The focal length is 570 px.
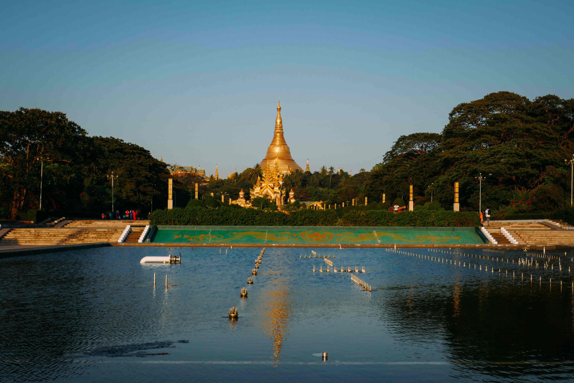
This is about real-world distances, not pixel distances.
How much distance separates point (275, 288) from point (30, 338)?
9892 mm

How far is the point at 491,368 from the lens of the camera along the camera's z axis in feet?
37.9

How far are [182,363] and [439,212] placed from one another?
125ft

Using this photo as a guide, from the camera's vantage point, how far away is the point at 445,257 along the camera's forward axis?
34.1 metres

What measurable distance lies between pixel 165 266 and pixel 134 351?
16.5m

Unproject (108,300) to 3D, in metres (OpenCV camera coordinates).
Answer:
(-5.97, 3.63, 18.92)

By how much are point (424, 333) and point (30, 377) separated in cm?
917

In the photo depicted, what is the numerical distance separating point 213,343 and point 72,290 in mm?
9629

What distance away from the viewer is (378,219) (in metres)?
47.2

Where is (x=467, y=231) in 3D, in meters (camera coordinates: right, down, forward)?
(14.37, 3.20, 45.00)

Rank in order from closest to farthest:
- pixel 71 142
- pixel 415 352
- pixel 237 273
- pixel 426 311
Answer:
pixel 415 352 < pixel 426 311 < pixel 237 273 < pixel 71 142

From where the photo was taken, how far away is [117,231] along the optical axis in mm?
43500

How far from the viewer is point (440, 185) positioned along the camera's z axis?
67.6 meters

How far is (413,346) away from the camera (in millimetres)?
13227

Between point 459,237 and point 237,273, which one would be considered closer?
point 237,273

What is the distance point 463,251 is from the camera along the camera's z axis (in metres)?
38.0

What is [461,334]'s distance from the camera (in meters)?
14.3

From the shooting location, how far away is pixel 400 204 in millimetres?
67000

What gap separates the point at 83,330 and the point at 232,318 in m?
3.98

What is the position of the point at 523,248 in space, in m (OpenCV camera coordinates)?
(16.65, 4.05, 39.91)

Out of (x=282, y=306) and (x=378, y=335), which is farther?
(x=282, y=306)

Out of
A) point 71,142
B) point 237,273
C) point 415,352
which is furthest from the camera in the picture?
point 71,142

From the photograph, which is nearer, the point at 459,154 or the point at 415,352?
the point at 415,352
